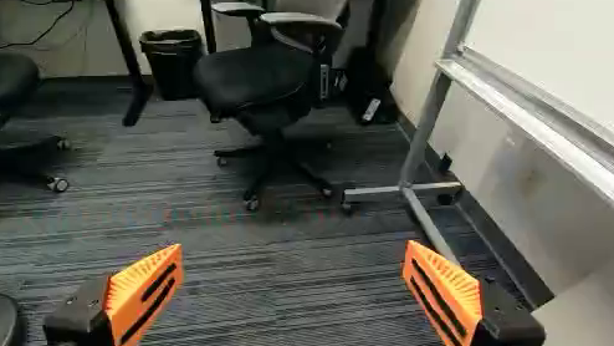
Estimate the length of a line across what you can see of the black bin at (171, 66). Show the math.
Actual span ≈ 46.3 cm
Endpoints: (170, 30), (173, 99)
Apparent span = √((173 − 170)² + (99 − 30)²) = 69 px
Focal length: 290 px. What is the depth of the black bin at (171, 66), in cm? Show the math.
Depth = focal length × actual span ÷ apparent span = 290 × 46.3 ÷ 69 = 194.6 cm
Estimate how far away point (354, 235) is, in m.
1.219
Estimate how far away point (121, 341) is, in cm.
12.4
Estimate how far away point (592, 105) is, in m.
0.535
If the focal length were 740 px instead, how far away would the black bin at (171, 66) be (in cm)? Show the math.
Depth = focal length × actual span ÷ apparent span = 740 × 46.3 ÷ 69 = 496.6 cm
